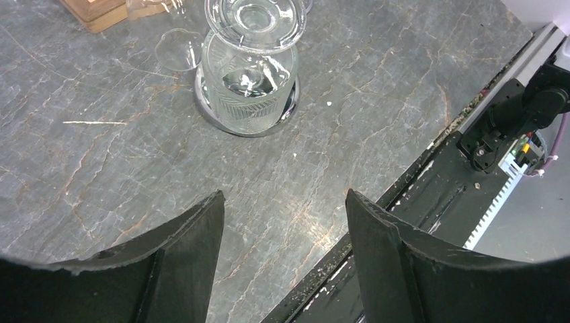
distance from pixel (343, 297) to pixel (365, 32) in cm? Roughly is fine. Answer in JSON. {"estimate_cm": 41}
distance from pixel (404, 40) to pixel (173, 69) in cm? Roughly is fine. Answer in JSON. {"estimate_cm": 38}
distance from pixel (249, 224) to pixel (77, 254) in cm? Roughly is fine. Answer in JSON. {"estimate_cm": 19}
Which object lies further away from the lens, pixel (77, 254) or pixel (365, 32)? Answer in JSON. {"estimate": "pixel (365, 32)"}
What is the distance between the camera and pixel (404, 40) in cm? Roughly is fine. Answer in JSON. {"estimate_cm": 50}
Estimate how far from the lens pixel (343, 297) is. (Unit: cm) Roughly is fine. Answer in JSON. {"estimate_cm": 36}
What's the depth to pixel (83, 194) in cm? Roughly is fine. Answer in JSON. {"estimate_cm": 33}
